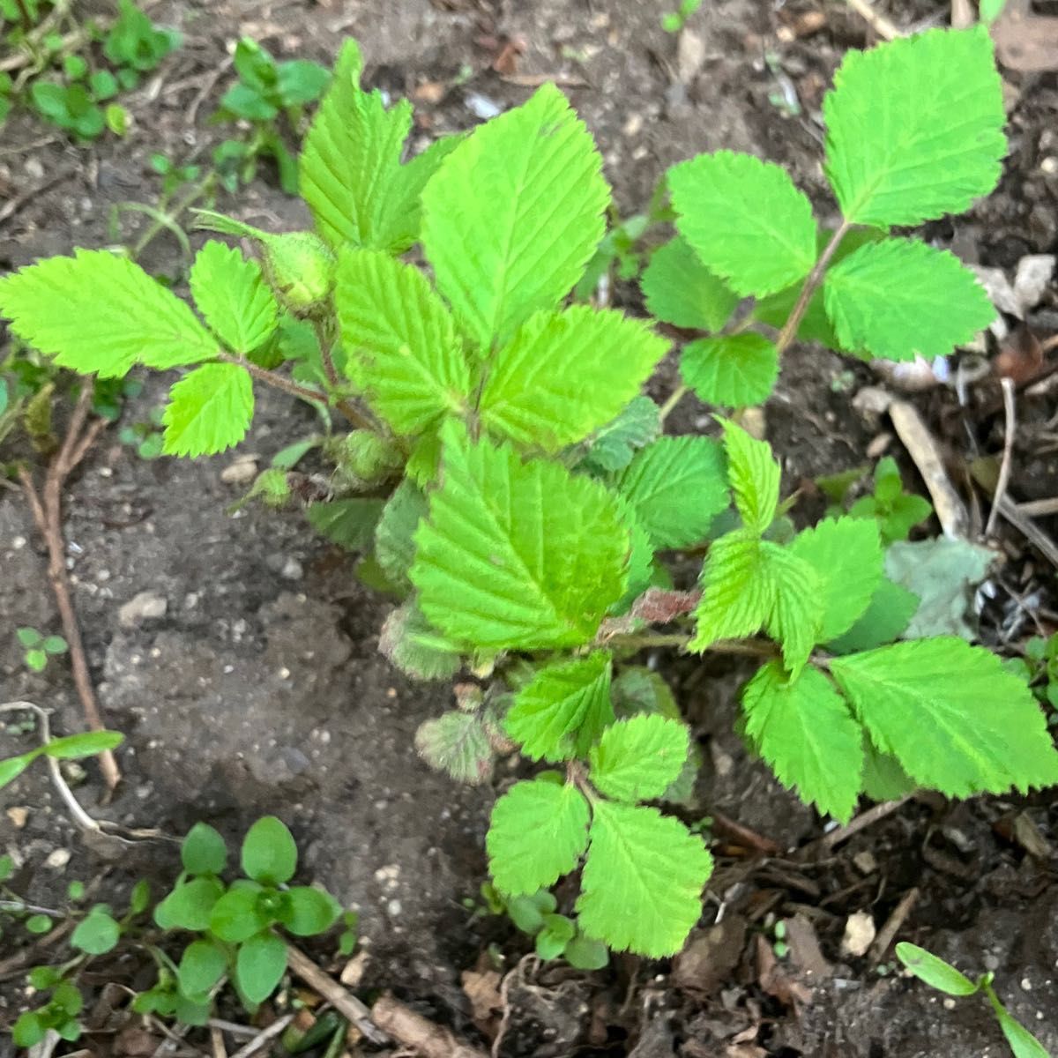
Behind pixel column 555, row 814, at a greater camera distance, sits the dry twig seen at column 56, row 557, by 0.059m.
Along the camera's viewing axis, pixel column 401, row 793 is 0.280m out.
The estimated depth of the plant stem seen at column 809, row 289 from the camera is 0.260m.
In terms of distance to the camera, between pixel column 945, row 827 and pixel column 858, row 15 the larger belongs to pixel column 858, row 15.
